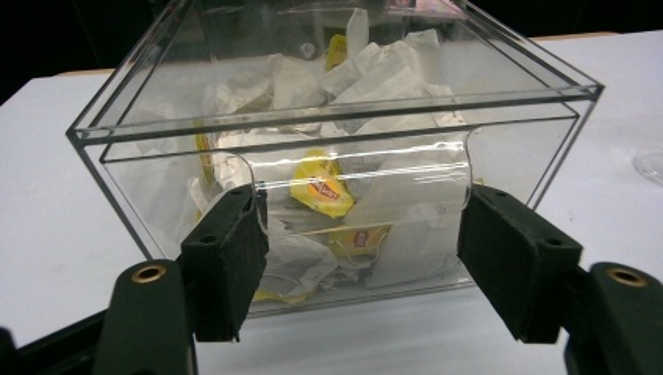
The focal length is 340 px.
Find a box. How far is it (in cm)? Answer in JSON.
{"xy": [215, 125], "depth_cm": 7.8}
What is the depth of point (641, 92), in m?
0.330
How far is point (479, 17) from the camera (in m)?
0.166
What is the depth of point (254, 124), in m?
0.079
